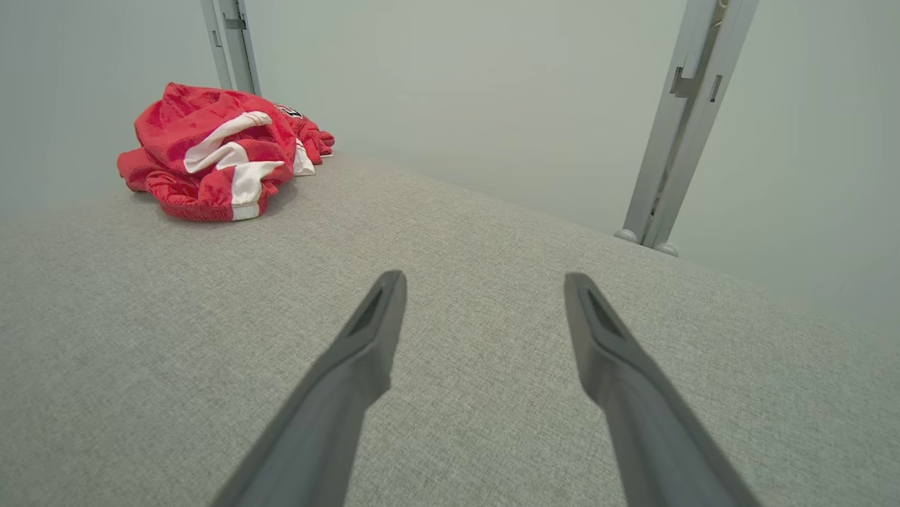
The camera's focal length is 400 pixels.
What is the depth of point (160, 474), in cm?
18.8
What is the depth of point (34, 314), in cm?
27.2
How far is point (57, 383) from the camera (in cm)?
22.7
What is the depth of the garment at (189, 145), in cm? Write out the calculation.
Real size ≈ 16.4 cm
Edges: (134, 124), (283, 182)
Apparent size = √((283 - 134)² + (182 - 124)²) = 160 px
Depth = focal length · real size / apparent size = 400 · 16.4 / 160 = 41.0 cm
